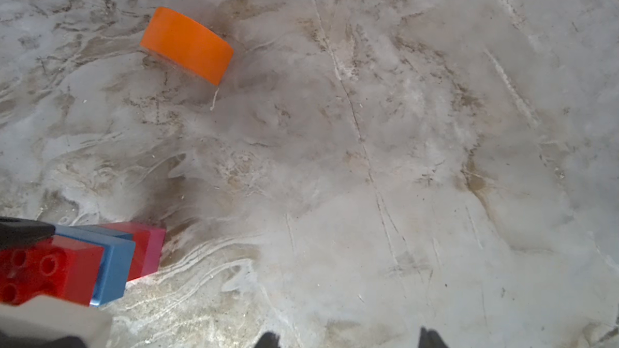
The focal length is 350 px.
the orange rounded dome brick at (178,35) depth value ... 0.255 meters
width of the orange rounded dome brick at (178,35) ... 0.032 meters
